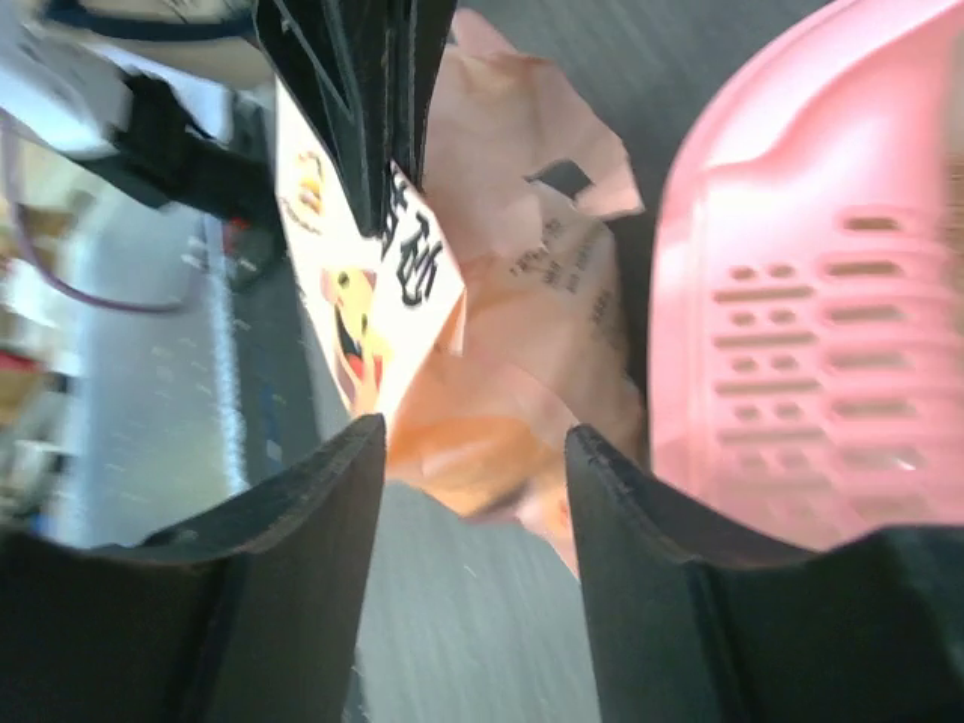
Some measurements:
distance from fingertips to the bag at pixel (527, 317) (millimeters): 76
